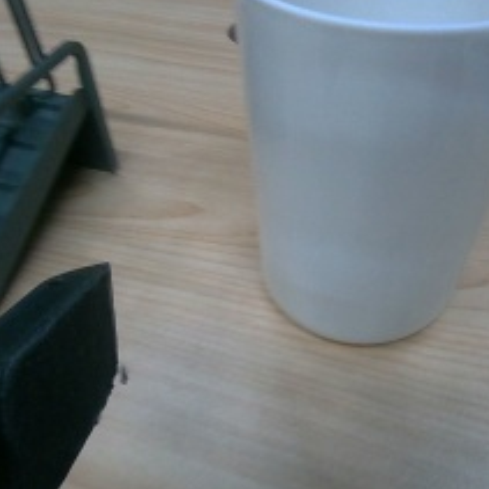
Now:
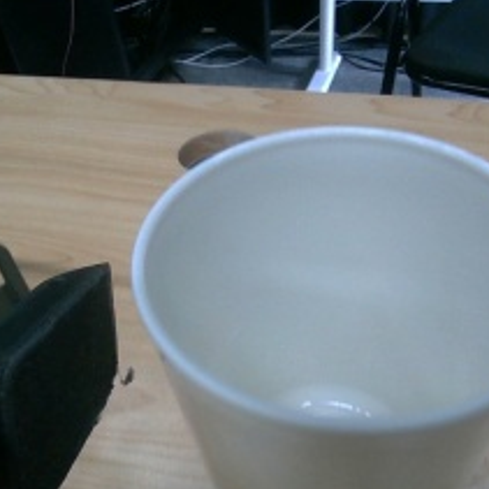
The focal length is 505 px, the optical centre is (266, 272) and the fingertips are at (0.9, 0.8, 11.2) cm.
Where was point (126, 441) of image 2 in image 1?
[177, 237]
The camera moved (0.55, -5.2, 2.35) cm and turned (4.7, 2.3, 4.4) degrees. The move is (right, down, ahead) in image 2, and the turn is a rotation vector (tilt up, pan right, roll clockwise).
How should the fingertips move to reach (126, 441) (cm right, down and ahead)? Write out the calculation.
Same point in image 1: (177, 237)
Lens distortion: small
With the camera's turn undone = (177, 237) rotated by (-4.7, -2.3, -4.4) degrees = (155, 286)
Shift in y = 286 - 441 = -155 px
Pixels from centre = 286 - 272 = 14 px
Depth = (focal length * move down - pixels from centre * move ahead) / shift = (505 * (-5.2) - 14 * 2.35) / (-155) = (-2626 - 32.9) / (-155) = -2658.9 / (-155) = 17.2 cm
Right of the camera = (x - centre x) * depth / focal length = (126 - 266) * 17.2 / 505 = -4.8 cm
Down from the camera = (y - centre y) * depth / focal length = (441 - 272) * 17.2 / 505 = 5.8 cm
Offset = (right, down, depth) - fingertips = (-4.8, 5.8, 17.2) - (0.9, 0.8, 11.2) = (-5.7, 5.0, 6.0) cm
Between the fingers? no
